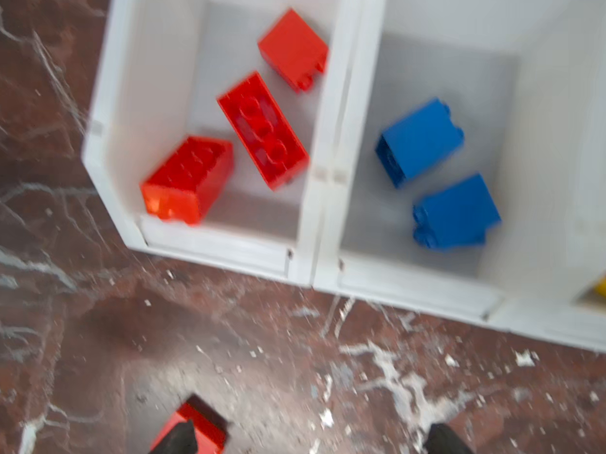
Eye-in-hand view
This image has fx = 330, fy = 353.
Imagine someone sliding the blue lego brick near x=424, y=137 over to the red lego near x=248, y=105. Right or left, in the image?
left
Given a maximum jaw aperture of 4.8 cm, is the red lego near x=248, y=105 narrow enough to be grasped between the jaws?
Yep.
